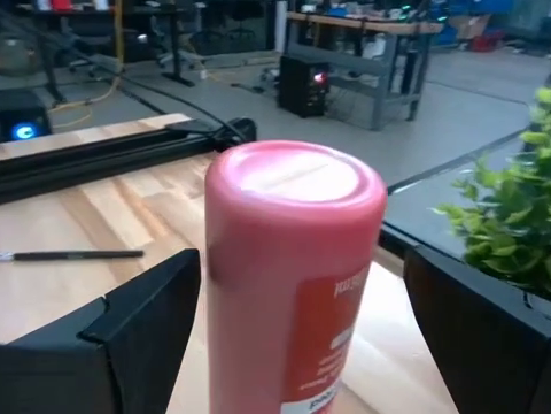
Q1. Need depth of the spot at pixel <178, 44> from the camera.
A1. ~171.5 inches

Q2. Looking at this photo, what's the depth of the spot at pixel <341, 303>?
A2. ~3.6 inches

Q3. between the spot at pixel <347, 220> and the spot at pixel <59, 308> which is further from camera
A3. the spot at pixel <59, 308>

